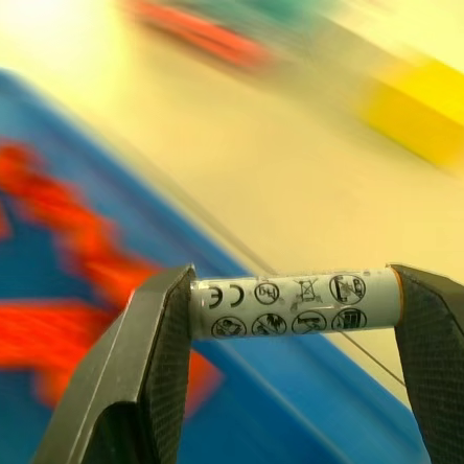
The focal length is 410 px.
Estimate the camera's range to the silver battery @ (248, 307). Its depth is about 9 cm.
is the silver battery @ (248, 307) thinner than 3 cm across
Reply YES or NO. YES.
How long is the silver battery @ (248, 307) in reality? close to 5 cm
